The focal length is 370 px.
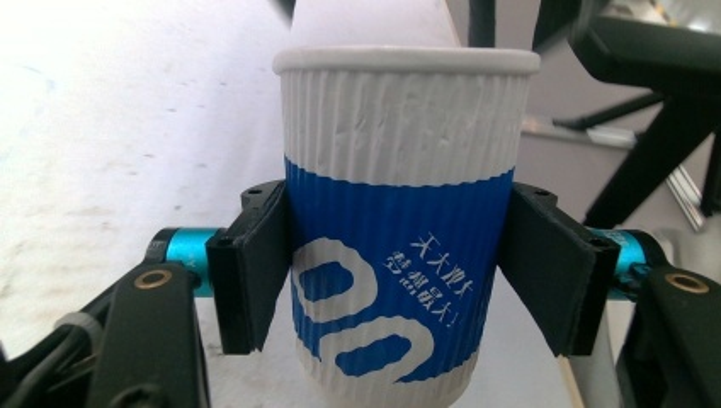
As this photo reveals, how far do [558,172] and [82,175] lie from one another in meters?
1.15

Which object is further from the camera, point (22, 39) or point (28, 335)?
point (22, 39)

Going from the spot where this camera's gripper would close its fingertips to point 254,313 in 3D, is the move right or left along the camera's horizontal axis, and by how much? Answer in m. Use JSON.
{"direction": "left", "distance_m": 0.031}

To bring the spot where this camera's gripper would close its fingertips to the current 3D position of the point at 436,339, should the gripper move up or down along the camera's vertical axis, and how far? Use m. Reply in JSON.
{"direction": "down", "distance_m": 0.024}

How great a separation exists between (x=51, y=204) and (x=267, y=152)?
11.8 centimetres

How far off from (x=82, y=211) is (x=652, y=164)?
507mm

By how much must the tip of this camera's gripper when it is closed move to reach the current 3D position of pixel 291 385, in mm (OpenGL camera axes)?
(-40, -72, -46)

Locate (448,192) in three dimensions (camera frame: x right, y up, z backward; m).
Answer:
(0.017, 0.002, -0.074)

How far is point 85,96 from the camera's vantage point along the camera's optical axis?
0.807 ft

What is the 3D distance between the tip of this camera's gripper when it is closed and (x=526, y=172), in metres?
1.06

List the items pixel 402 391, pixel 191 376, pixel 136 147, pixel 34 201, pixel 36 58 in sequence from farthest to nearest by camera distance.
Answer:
pixel 36 58
pixel 136 147
pixel 34 201
pixel 402 391
pixel 191 376

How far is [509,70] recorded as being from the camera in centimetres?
6.8

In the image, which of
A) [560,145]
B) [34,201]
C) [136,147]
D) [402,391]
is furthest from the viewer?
[560,145]

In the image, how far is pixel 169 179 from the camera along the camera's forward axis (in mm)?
215

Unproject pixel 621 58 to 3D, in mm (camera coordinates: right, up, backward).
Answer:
(203, 113, -284)

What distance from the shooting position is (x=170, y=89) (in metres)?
0.26

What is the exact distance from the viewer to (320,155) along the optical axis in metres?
0.08

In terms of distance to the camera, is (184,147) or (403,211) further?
(184,147)

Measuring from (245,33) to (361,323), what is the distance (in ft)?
1.00

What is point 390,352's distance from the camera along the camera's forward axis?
0.09m

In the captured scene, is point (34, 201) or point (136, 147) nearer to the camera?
point (34, 201)

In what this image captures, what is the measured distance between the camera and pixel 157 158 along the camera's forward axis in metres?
0.22

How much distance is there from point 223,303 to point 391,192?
40 mm

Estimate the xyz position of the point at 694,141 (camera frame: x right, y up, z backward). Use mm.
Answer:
(336, 62, -368)

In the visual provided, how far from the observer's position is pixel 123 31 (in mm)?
294

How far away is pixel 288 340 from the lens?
0.17 m

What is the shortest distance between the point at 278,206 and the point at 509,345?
5.92 inches
